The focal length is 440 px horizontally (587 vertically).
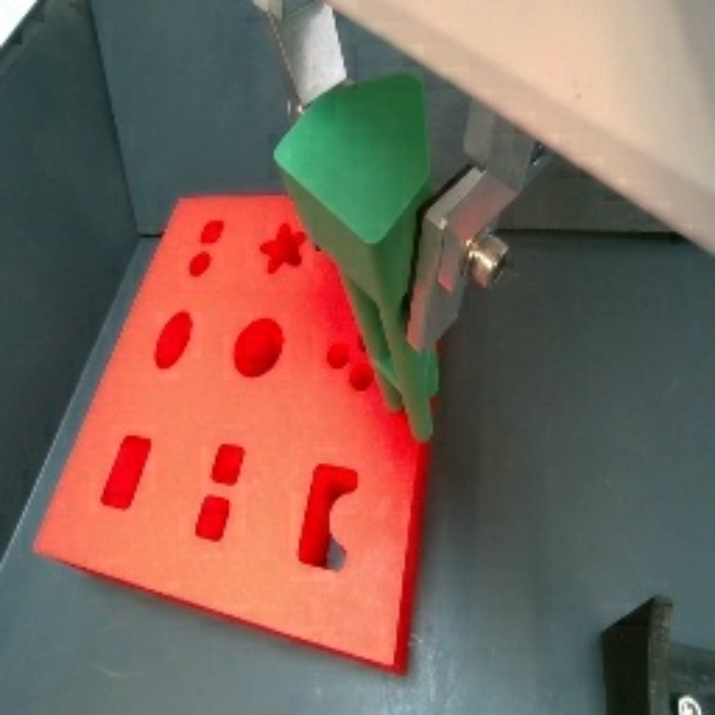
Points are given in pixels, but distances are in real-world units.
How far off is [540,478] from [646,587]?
6.6cm

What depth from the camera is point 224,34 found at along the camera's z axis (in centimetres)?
37.3

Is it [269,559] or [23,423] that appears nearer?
[269,559]

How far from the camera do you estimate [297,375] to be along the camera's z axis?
0.276 m

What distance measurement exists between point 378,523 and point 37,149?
1.209ft

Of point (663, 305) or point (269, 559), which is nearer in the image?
point (269, 559)

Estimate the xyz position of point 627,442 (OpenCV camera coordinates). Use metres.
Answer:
(0.169, 0.037, 0.263)

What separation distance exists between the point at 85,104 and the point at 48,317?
15.5 centimetres

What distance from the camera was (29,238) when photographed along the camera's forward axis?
359 millimetres

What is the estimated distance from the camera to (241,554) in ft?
0.779

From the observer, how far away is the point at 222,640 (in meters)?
0.270

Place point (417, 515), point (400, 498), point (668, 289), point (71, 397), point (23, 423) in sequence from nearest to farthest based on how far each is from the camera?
point (400, 498)
point (417, 515)
point (668, 289)
point (23, 423)
point (71, 397)

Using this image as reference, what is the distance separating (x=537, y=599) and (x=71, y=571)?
314mm

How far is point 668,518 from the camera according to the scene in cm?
24.2

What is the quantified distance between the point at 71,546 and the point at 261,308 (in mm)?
161

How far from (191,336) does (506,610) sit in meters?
0.242

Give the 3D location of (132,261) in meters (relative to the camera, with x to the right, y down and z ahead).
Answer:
(-0.218, -0.075, 0.437)

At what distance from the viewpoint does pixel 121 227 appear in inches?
16.94

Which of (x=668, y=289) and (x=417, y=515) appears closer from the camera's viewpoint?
(x=417, y=515)

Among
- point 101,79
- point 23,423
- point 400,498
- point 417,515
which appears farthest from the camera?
point 101,79

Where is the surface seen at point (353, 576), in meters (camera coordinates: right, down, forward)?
(0.002, 0.082, 0.220)

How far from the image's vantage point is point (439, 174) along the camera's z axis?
13.58 inches

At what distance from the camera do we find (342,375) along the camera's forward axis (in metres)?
0.269
